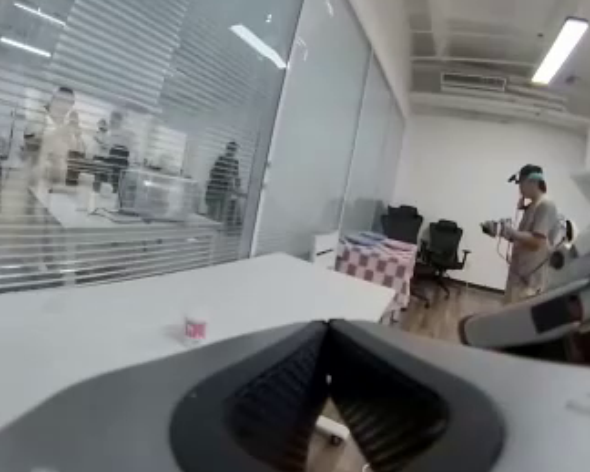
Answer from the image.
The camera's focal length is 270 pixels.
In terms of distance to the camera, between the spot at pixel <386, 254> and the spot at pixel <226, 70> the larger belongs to the spot at pixel <386, 254>.
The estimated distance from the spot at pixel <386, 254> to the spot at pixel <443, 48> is 2.90m.
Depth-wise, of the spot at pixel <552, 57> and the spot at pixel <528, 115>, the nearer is the spot at pixel <552, 57>.
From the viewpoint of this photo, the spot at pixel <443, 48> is 2.65m away.
